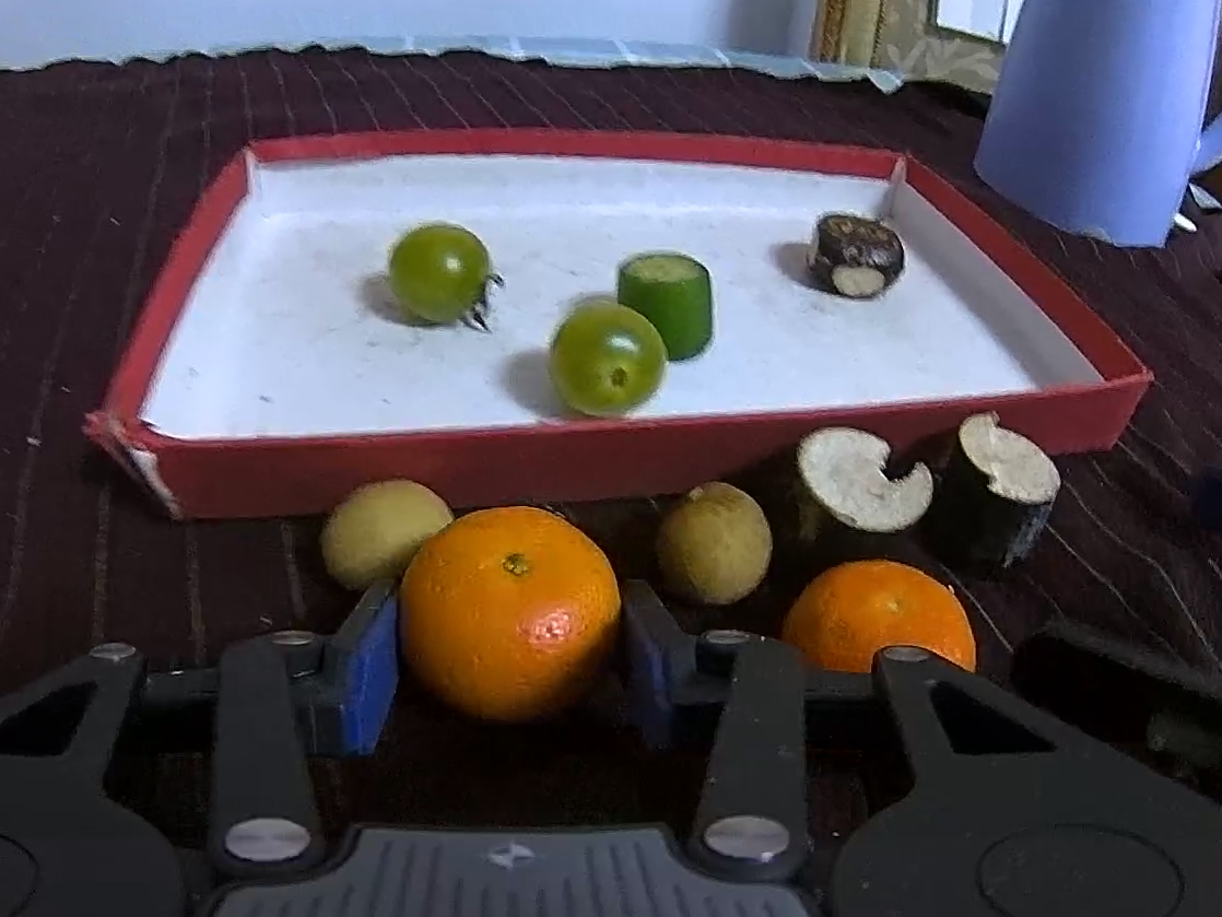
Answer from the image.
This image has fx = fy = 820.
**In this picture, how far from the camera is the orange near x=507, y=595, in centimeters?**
About 13.0 centimeters.

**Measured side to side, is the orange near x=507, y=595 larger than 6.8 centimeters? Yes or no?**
No.

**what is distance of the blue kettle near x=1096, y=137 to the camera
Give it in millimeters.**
About 372 millimeters.

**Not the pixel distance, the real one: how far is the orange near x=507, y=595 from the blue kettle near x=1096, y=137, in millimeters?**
About 462 millimeters.

